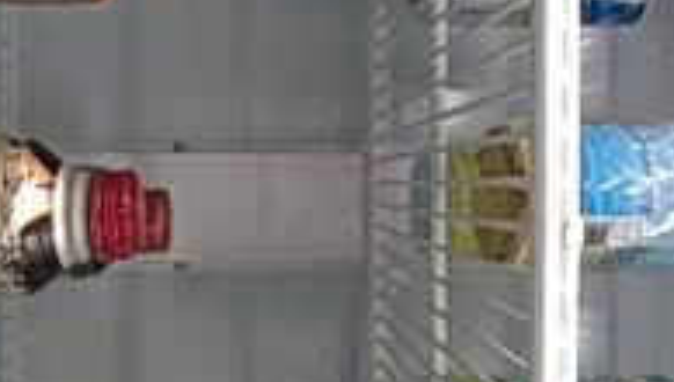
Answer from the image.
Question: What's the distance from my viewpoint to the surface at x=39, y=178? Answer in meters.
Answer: 0.281 m.

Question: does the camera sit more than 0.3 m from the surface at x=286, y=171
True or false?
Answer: True.

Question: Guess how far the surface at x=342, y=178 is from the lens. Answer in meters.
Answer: 0.588 m.

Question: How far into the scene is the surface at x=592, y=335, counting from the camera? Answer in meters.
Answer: 0.636 m.

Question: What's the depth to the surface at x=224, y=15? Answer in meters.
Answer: 0.587 m.

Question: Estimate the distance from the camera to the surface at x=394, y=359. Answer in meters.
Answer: 0.561 m.

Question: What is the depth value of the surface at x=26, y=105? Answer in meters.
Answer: 0.568 m.

